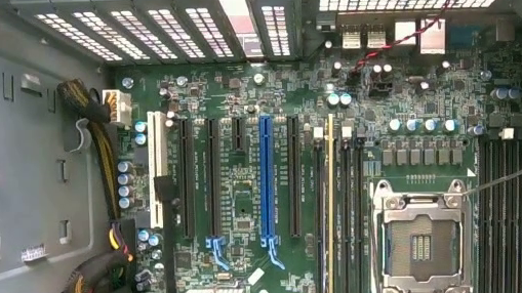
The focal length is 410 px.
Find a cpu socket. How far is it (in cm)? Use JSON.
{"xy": [420, 236], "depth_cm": 30.6}
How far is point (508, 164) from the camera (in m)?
0.30
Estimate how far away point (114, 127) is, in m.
0.30
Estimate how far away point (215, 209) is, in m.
0.30
